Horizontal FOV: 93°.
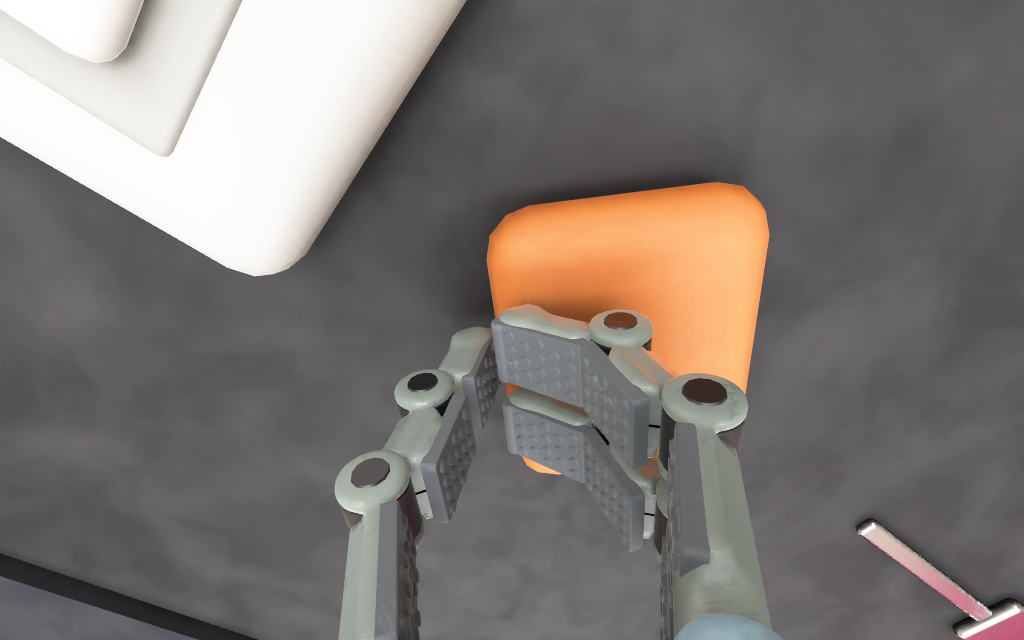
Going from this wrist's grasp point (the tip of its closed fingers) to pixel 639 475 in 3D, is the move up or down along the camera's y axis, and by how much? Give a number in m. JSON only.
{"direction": "down", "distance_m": 0.022}

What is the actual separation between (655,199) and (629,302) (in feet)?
0.090

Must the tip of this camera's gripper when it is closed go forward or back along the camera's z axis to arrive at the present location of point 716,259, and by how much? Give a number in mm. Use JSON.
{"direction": "back", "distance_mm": 20}

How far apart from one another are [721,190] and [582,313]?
0.157 ft

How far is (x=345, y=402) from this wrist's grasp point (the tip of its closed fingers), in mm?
71

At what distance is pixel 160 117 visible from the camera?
10.2 cm

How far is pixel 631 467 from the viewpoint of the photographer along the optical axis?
99 mm

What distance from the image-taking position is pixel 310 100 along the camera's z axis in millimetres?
104

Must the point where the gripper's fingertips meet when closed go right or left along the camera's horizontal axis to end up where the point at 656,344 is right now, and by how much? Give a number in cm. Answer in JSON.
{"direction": "right", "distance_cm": 4.0}

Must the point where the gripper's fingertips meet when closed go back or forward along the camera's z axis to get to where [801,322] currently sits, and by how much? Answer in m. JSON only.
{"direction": "forward", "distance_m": 0.024}

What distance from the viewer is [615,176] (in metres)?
0.142

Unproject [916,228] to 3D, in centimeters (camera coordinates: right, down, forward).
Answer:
(12.8, -2.9, 15.4)

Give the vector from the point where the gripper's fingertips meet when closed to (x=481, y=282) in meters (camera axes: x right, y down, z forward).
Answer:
(-0.010, -0.025, 0.011)

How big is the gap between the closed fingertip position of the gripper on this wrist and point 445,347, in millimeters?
33

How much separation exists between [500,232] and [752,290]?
0.070 m

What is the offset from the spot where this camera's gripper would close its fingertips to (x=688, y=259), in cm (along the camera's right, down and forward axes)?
(4.5, -2.8, -2.0)

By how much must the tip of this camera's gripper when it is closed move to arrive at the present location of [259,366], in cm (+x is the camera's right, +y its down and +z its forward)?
(-8.8, 0.3, 2.3)

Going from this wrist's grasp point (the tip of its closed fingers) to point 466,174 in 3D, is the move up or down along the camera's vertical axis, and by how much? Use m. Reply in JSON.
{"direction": "up", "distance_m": 0.054}

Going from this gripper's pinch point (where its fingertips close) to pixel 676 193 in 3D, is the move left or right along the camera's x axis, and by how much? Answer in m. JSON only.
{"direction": "right", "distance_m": 0.042}

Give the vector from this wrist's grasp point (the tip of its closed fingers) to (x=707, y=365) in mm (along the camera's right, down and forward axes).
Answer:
(56, 1, -3)
